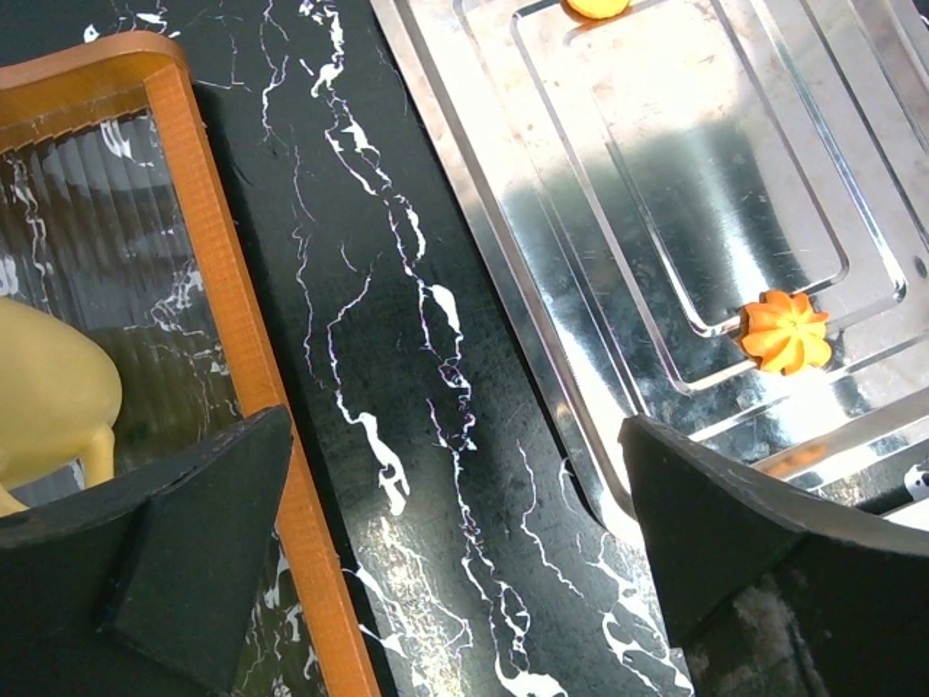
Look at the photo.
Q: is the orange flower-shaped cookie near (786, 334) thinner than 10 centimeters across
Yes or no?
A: yes
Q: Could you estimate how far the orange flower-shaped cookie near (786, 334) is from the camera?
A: Close to 271 millimeters.
